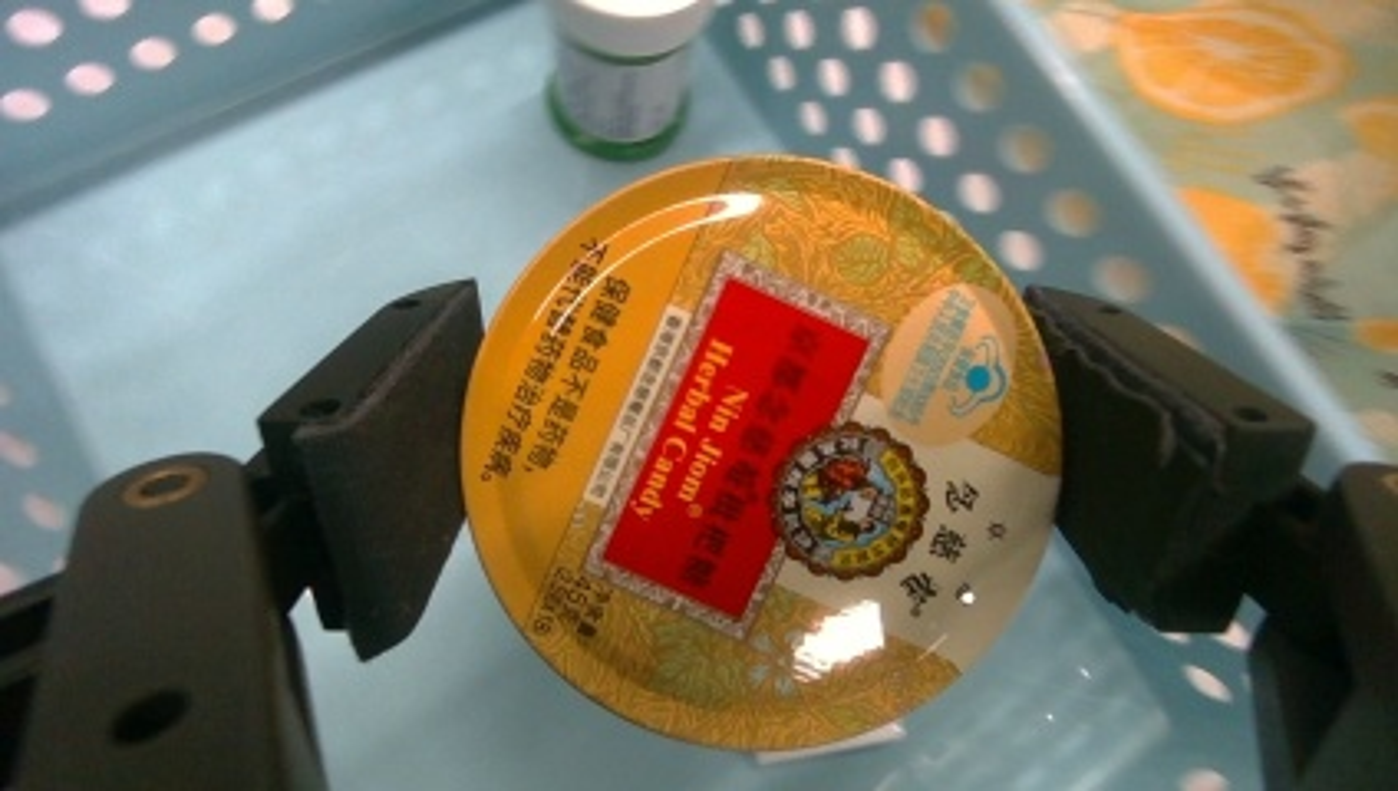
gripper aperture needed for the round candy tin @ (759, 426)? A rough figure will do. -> 64 millimetres.
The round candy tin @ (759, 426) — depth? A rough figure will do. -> 75 millimetres.
